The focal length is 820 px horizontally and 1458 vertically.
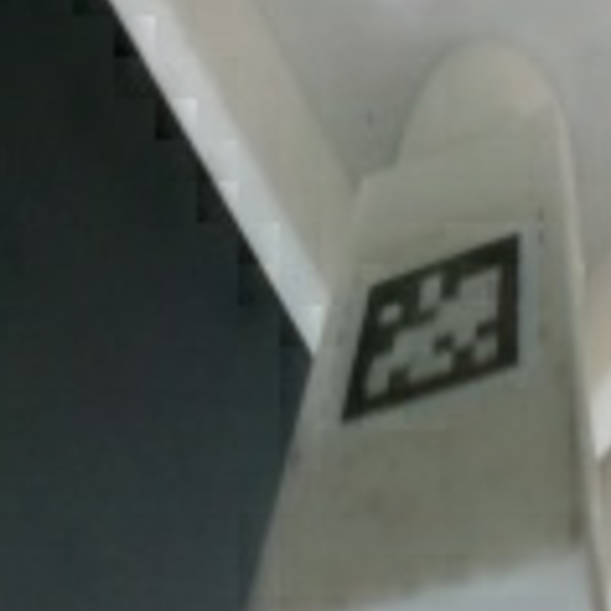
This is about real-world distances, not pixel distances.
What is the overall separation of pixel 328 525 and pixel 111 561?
0.133m

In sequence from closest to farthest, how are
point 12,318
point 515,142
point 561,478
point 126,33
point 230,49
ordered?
point 561,478 < point 515,142 < point 230,49 < point 126,33 < point 12,318

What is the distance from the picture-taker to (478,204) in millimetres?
110

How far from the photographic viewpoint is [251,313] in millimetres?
174

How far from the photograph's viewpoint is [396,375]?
89 millimetres

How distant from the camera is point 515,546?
0.065 meters

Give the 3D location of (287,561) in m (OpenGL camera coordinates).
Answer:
(-0.002, -0.013, -0.075)

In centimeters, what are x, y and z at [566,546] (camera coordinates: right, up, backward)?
(2.1, -1.1, -6.4)

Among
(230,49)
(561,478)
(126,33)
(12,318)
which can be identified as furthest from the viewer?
(12,318)

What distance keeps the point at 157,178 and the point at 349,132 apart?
0.041 m

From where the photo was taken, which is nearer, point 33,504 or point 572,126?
point 572,126

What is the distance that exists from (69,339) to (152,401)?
0.019 m

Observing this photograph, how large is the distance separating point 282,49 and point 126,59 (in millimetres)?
32

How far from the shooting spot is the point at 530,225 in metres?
0.102

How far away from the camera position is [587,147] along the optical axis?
0.145 m

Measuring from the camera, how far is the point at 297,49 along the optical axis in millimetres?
154

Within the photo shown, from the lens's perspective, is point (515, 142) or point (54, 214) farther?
point (54, 214)

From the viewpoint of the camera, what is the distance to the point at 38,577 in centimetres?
20.5

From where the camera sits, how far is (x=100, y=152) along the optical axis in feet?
0.566

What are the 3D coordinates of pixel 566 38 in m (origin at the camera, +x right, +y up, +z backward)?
(0.046, 0.027, -0.142)

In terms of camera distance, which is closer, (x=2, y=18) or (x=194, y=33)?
(x=194, y=33)

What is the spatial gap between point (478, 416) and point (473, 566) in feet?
0.048

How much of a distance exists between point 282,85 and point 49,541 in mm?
92
